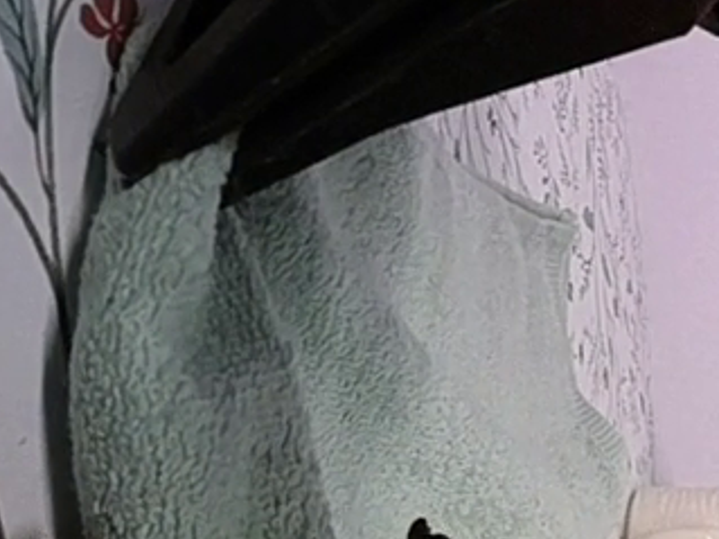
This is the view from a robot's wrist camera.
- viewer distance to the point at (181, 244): 9.8 cm
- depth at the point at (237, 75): 8.9 cm
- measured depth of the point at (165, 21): 10.3 cm
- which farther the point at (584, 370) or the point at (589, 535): the point at (584, 370)
